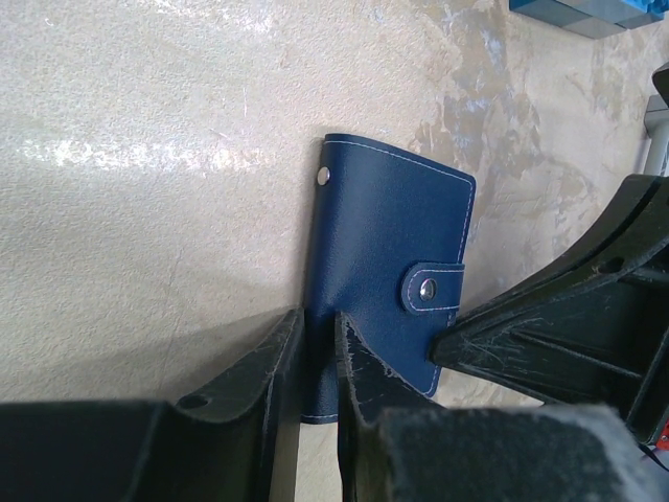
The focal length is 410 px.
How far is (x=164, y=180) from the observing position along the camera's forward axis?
117 millimetres

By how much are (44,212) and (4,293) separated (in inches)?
0.83

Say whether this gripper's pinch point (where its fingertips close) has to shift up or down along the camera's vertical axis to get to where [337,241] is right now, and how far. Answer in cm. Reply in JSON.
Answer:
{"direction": "up", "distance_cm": 2.9}

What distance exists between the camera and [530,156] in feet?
0.83

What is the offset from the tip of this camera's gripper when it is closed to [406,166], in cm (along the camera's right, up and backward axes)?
(3.3, 5.8, -0.7)

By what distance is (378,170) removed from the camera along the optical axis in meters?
0.15

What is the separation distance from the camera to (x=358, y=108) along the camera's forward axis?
0.527 ft

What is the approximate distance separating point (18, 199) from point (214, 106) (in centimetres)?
5.7

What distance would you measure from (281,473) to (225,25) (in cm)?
12.5

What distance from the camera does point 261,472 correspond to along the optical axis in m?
0.06

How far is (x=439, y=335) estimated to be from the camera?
18.1 centimetres

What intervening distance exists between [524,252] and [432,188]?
5.07 inches

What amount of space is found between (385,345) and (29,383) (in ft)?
0.37

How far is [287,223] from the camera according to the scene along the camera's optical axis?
0.477ft

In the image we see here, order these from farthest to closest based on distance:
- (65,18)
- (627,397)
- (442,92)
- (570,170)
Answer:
(570,170)
(442,92)
(627,397)
(65,18)

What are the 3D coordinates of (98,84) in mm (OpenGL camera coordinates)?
(-63, 44, -104)

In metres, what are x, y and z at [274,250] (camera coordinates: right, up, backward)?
(-0.023, 0.001, -0.143)

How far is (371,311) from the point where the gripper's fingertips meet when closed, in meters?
0.02

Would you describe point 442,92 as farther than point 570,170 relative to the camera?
No

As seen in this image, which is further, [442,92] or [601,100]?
[601,100]

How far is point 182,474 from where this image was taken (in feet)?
0.13

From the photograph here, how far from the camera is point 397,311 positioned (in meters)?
0.16

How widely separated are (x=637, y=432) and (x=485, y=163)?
14.0cm

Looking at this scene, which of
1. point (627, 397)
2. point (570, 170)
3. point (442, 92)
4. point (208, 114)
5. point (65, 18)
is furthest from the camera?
point (570, 170)

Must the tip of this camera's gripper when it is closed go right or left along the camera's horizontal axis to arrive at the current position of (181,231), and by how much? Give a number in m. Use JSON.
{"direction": "left", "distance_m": 0.040}

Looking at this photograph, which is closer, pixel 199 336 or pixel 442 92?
pixel 199 336

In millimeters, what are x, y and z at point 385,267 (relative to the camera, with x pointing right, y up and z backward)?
(17, -5, -156)
